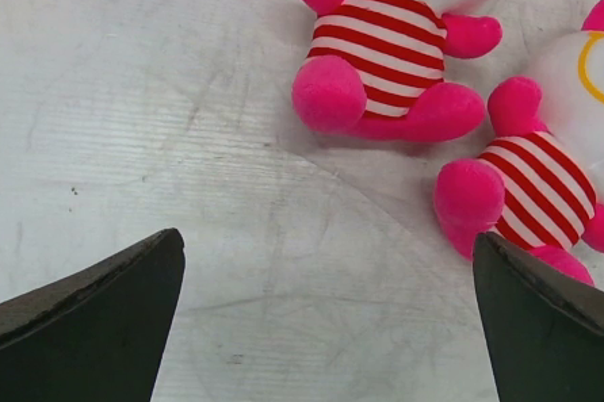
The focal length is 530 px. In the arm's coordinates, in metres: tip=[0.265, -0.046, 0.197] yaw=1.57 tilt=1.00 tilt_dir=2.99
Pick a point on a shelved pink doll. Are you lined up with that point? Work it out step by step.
Shelved pink doll: at (596, 146)
Where the gripper would land if it went straight down: (273, 237)
Gap right in the image: about 0.173 m
Gap up in the image: about 0.052 m
Image right, in the arm's axes = (cos(yaw), sin(yaw)) = (cos(1.57), sin(1.57)) = (0.001, 1.000)
Image up, in the arm's axes = (-sin(yaw), cos(yaw)) = (-1.000, 0.001)
Move = gap right * image right + gap up * image up = 0.173 * (0.001, 1.000) + 0.052 * (-1.000, 0.001) = (-0.052, 0.173) m
Goal = tip + move = (0.265, -0.046) + (-0.052, 0.173) = (0.213, 0.127) m
Length of the move = sqrt((-0.052)^2 + 0.173^2) = 0.181 m
Lined up (within 0.02 m)? 0.181 >= 0.02, so no
